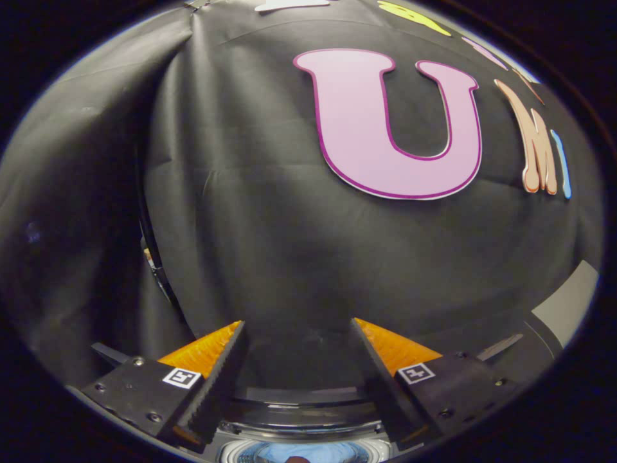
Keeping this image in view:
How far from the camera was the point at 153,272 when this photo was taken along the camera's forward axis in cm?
27.8

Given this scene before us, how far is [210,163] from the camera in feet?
0.889

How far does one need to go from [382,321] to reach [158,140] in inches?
20.29

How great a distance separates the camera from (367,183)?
0.286 m

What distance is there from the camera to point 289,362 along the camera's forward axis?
1.111ft

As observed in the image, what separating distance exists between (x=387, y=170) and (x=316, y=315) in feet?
0.981

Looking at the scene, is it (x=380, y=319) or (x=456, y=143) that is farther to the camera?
(x=380, y=319)

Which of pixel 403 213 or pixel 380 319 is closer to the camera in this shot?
pixel 403 213

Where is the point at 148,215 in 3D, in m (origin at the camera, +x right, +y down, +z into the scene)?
(-0.246, -0.031, 0.258)

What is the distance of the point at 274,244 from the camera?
315 millimetres

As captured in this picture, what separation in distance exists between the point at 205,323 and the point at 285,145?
0.359m

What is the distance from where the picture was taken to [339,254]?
319mm

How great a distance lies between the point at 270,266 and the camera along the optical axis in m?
0.323

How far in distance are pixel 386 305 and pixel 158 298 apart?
402 millimetres

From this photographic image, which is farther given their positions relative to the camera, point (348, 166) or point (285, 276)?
point (285, 276)

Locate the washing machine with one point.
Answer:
(303,444)

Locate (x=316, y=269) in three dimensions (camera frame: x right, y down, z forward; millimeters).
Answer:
(13, 69, 327)

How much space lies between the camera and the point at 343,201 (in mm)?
298
